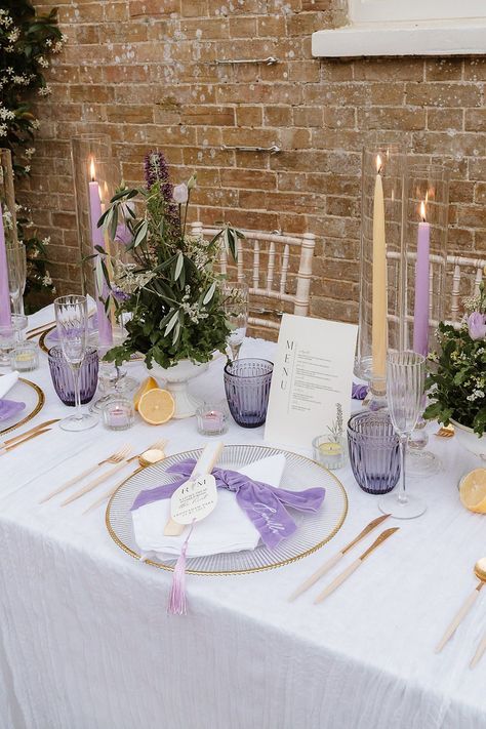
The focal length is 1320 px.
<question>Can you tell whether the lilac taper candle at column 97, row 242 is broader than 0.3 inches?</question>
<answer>Yes</answer>
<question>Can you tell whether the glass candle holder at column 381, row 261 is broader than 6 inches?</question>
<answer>No</answer>
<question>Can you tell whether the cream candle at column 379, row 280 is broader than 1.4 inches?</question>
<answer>No</answer>
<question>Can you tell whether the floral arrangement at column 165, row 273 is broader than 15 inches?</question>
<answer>No</answer>
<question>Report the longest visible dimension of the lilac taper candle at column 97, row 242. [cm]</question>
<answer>32.6 centimeters</answer>
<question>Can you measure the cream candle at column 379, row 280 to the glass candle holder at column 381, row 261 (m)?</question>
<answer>0.028 meters</answer>
